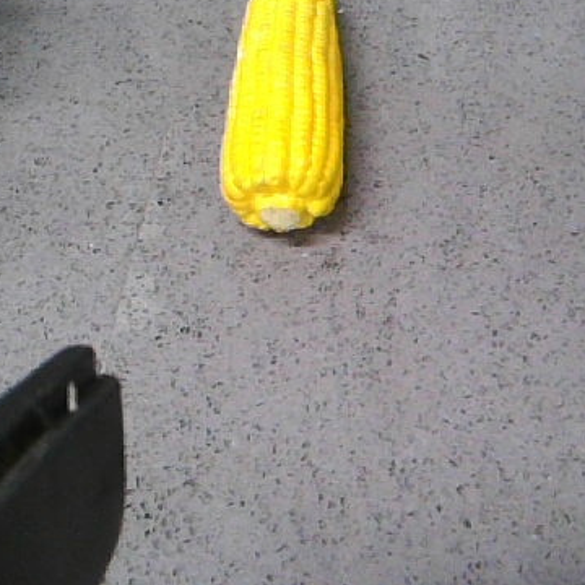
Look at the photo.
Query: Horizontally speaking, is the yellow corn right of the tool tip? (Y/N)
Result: N.
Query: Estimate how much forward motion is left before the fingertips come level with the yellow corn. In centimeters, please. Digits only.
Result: 21.8
